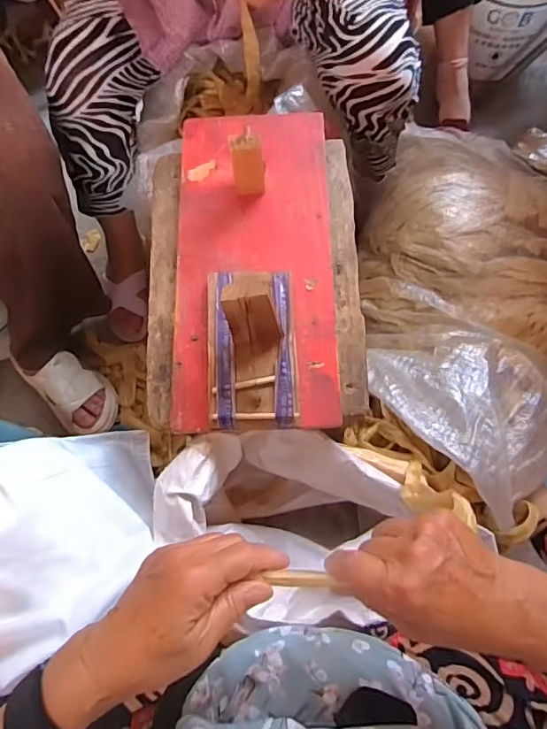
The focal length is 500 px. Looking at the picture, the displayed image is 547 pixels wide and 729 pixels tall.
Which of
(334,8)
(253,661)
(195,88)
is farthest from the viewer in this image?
(195,88)

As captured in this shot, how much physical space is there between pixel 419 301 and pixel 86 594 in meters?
0.607

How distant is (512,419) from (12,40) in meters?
1.339

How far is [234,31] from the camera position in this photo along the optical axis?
0.713 meters

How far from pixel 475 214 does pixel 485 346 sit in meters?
0.241

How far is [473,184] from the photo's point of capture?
79.1 centimetres

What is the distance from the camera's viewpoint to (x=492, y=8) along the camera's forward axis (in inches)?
37.71

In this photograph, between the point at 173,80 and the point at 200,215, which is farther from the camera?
the point at 173,80

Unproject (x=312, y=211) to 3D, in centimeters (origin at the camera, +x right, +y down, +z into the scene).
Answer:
(4.4, -17.1, 55.3)

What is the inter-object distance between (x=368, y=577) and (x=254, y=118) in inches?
20.43

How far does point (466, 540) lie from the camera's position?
0.328 metres

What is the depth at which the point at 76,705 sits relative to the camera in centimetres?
29.7

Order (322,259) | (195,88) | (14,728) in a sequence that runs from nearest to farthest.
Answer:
(14,728) → (322,259) → (195,88)

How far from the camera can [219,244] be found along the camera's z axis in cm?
54.0

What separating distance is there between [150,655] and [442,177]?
78.1 centimetres

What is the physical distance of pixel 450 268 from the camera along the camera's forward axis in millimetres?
769

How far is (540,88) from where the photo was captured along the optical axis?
1.111m

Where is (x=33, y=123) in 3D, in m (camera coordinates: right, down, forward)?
(-0.302, -0.303, 0.622)

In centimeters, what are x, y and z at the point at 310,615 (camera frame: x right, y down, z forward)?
(3.9, 26.7, 52.7)

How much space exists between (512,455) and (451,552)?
38.1 cm

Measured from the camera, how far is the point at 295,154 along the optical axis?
576mm

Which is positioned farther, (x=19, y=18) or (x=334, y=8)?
(x=19, y=18)
